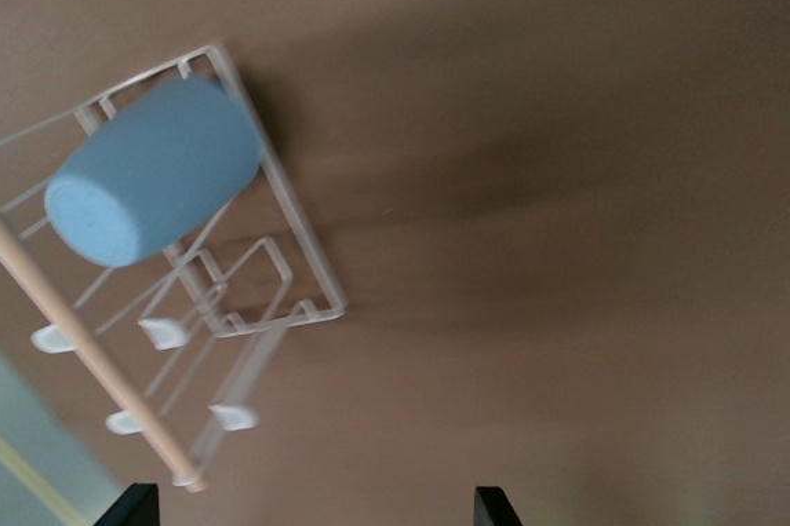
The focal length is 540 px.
From the fingertips, the distance to the rack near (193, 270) comes to 34 cm.
